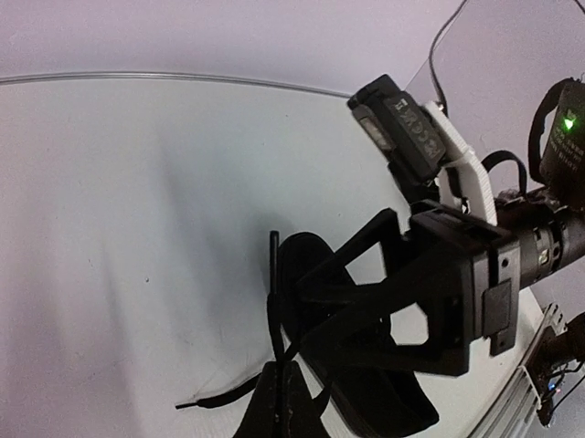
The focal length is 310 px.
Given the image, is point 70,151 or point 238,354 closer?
point 238,354

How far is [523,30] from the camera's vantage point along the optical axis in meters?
0.534

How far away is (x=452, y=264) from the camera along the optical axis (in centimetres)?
11.2

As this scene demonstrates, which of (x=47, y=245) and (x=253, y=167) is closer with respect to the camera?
(x=47, y=245)

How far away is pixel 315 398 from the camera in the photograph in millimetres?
269

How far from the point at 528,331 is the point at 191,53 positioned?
88.3 cm

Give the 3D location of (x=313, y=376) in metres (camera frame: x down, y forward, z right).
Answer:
(0.165, 0.284, 0.029)

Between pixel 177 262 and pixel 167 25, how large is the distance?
42.8 cm

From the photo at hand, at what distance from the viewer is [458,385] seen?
1.112 ft

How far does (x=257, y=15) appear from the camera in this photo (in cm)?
51.6

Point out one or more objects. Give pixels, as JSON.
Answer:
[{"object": "lace", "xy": [272, 284]}]

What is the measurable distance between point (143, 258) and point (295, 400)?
0.872 feet

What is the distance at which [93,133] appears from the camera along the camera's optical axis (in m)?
0.358

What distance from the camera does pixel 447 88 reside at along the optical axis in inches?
30.15

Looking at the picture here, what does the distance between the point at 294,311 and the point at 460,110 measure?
2.511ft

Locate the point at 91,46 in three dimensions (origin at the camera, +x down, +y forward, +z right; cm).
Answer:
(-29.4, 42.3, -34.1)

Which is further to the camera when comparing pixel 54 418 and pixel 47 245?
pixel 47 245

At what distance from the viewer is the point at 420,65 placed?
81.0 cm
